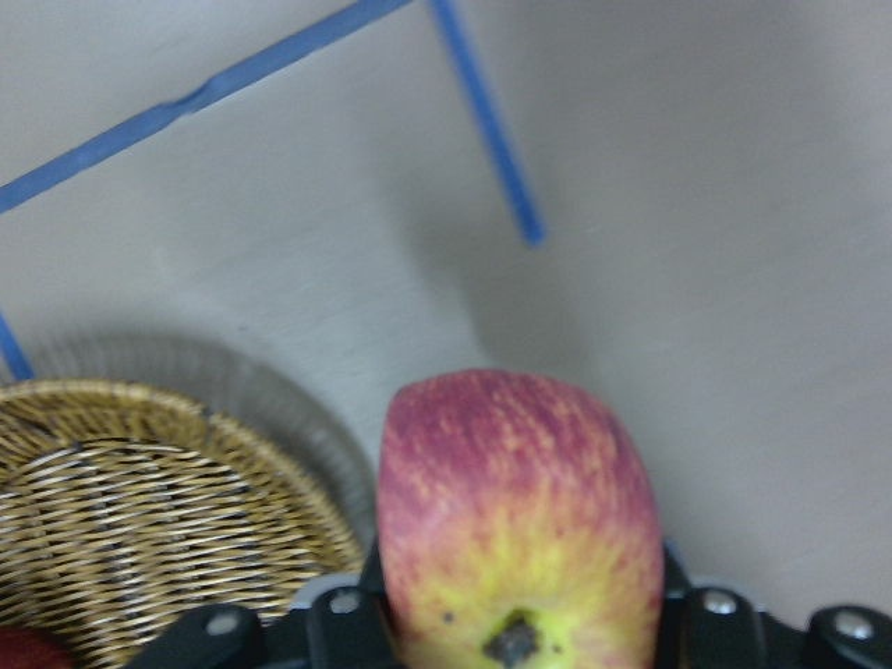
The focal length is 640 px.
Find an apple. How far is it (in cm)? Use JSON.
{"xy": [521, 537], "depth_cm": 10.6}
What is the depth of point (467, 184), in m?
0.282
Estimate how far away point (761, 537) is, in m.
0.305
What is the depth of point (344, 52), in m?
0.274
